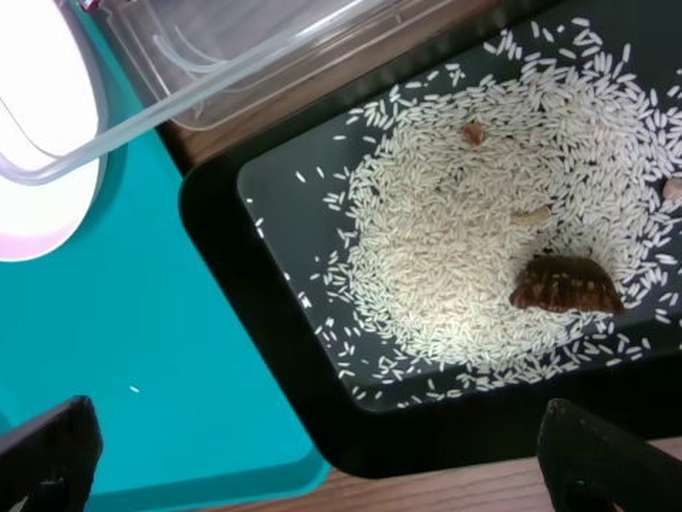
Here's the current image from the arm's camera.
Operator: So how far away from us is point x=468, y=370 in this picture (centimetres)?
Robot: Roughly 25.3 centimetres from the viewpoint.
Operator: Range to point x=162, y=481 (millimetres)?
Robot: Roughly 359 millimetres.
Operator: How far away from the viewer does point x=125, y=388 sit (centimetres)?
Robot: Its depth is about 32.3 centimetres.
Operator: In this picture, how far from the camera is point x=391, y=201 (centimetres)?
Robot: Somewhere near 22.2 centimetres.
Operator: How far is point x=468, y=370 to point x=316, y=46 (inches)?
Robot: That's roughly 7.1 inches.
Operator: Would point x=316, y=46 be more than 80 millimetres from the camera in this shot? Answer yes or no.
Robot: yes
